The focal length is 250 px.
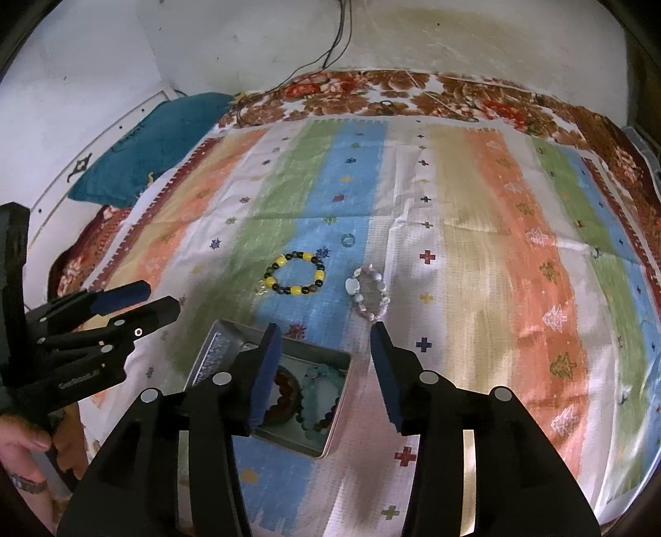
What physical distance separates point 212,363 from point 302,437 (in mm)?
117

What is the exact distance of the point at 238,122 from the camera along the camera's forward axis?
0.74 meters

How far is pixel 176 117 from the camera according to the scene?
2.184 ft

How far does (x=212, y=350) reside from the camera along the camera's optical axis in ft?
0.74

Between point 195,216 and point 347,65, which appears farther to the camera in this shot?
point 347,65

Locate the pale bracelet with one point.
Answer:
(369, 297)

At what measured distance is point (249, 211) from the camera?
434mm

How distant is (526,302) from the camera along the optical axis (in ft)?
0.80

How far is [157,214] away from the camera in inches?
20.04

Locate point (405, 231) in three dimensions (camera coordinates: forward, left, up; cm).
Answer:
(33.5, -10.3, 5.2)

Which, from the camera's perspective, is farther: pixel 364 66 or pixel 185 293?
pixel 364 66

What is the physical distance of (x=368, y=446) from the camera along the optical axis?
19.1 cm

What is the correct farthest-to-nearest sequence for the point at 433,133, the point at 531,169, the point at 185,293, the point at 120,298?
1. the point at 433,133
2. the point at 531,169
3. the point at 185,293
4. the point at 120,298

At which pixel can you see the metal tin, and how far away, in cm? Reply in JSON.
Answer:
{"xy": [330, 444], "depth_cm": 15.5}

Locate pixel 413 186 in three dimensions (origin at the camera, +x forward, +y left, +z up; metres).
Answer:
(0.392, -0.140, 0.139)

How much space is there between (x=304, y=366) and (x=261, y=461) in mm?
115

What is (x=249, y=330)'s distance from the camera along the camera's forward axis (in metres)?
0.23

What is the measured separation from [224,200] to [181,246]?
0.421 feet

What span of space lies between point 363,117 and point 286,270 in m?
0.51
